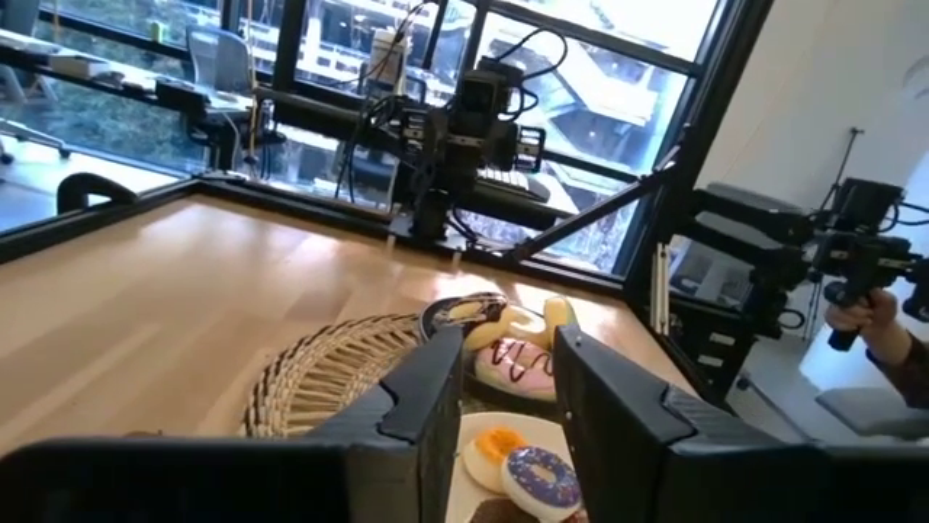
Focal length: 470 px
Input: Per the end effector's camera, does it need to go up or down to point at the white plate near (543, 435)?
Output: down
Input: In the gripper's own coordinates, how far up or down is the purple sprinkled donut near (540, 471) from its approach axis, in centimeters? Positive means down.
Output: 16.0
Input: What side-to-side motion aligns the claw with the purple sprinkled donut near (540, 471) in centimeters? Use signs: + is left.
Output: -3.3
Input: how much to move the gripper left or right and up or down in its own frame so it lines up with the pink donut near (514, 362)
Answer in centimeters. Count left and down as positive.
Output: [-3.1, 17.3]
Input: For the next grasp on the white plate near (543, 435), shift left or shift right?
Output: right
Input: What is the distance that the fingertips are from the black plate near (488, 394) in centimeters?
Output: 30.1
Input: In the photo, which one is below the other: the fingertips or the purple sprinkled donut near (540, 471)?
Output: the purple sprinkled donut near (540, 471)
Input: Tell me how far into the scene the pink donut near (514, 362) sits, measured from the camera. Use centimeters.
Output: 42.9
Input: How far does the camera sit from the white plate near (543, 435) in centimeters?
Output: 36.0
